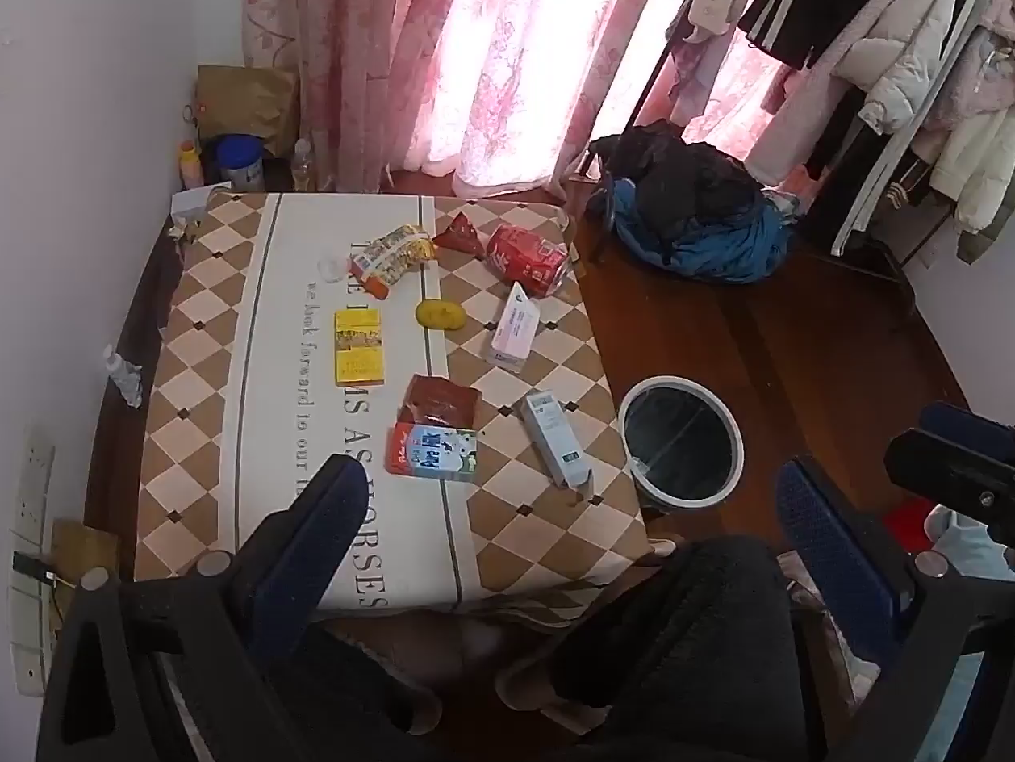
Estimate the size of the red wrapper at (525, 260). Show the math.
Physical size ≈ 11.4 cm
Endpoints: (487, 244), (563, 277)
Apparent size = √((563 − 487)² + (277 − 244)²) = 83 px
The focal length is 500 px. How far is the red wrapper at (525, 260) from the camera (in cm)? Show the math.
Distance from the camera = focal length × physical size ÷ apparent size = 500 × 11.4 ÷ 83 = 68.7 cm
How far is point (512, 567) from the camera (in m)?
0.452
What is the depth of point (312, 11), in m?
0.827
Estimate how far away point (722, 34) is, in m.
1.006
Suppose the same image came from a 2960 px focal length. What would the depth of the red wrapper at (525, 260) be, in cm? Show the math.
Distance from the camera = focal length × physical size ÷ apparent size = 2960 × 11.4 ÷ 83 = 406.6 cm
